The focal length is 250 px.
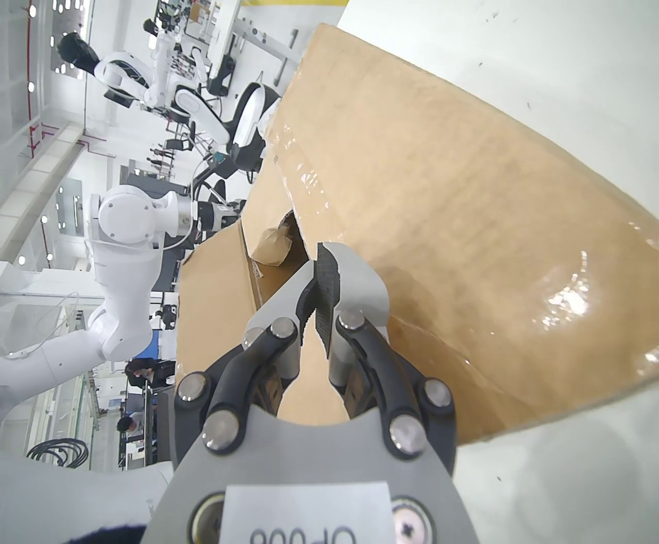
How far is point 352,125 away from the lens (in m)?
0.154

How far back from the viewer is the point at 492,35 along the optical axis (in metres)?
0.222

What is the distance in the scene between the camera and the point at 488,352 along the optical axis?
0.271ft

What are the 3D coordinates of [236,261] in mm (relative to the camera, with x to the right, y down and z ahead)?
(-102, -7, 314)

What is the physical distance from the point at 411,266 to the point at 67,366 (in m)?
0.610

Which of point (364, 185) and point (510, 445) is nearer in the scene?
point (364, 185)

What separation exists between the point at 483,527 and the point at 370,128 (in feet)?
1.116

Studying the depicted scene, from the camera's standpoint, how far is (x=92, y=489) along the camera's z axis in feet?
1.161

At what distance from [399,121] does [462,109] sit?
0.114ft

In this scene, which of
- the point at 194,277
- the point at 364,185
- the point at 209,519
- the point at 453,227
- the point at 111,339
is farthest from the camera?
the point at 111,339

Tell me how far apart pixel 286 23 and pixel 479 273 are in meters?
3.083

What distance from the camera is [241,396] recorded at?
0.065m

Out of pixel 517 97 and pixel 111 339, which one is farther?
pixel 111 339

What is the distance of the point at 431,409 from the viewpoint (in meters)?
0.065

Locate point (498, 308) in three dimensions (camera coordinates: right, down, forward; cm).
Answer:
(6.3, 1.4, 8.1)

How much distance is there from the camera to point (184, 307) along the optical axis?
1.055 ft

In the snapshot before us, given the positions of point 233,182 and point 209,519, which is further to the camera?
point 233,182

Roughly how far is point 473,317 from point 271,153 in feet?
0.787

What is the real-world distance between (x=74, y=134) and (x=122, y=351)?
788.1cm

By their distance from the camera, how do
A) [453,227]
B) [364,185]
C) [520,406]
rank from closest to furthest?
1. [520,406]
2. [453,227]
3. [364,185]

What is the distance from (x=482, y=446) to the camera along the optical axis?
210mm

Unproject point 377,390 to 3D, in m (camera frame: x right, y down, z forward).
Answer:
(0.017, 0.034, 0.067)

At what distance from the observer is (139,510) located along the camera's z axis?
1.163 ft
